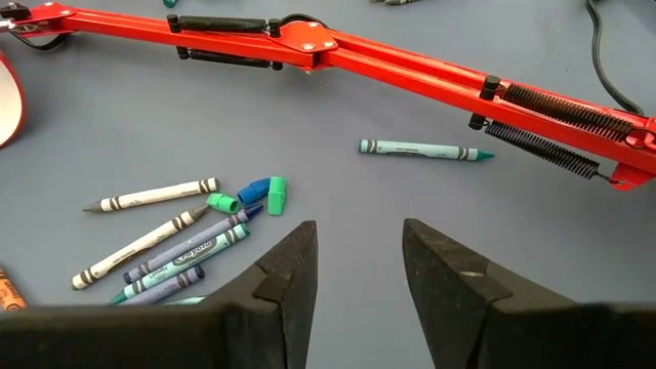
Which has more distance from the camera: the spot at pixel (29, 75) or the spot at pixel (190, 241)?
The spot at pixel (29, 75).

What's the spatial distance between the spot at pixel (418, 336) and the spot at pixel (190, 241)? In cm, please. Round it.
Estimated: 14 cm.

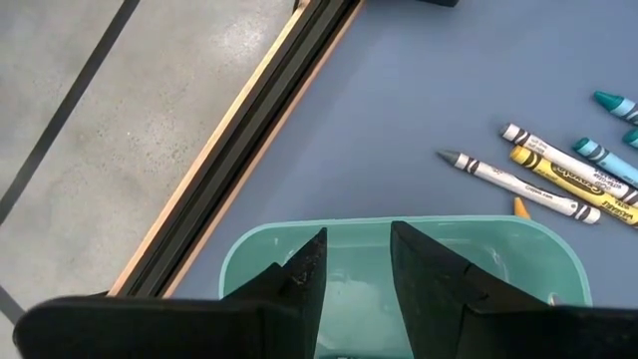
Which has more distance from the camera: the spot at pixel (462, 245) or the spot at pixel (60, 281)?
The spot at pixel (60, 281).

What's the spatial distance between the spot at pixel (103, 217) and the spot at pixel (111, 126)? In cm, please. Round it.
Estimated: 35 cm.

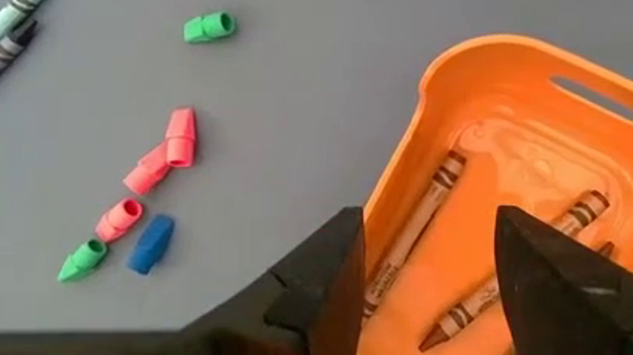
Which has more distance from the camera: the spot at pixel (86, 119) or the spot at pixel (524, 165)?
The spot at pixel (86, 119).

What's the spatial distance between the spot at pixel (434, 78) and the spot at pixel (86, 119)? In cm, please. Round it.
Estimated: 17 cm.

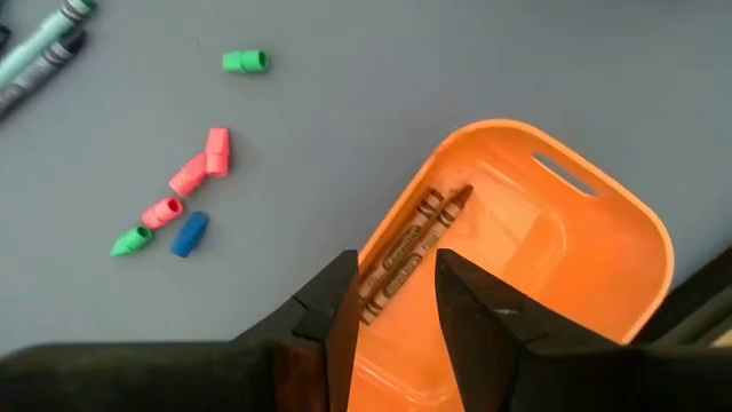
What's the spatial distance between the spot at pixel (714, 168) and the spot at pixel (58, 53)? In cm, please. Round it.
Estimated: 34 cm.

